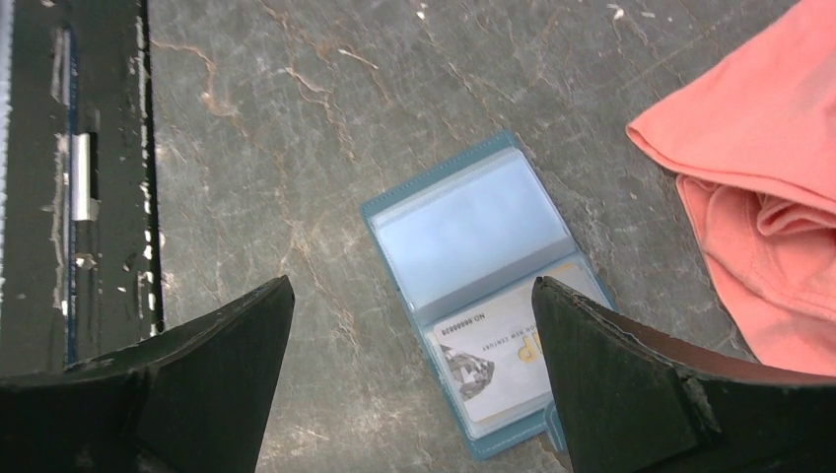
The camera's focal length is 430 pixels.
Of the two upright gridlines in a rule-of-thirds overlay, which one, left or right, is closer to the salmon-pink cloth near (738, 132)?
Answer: Right.
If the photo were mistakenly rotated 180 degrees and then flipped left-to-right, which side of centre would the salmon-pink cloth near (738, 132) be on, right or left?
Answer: Right.
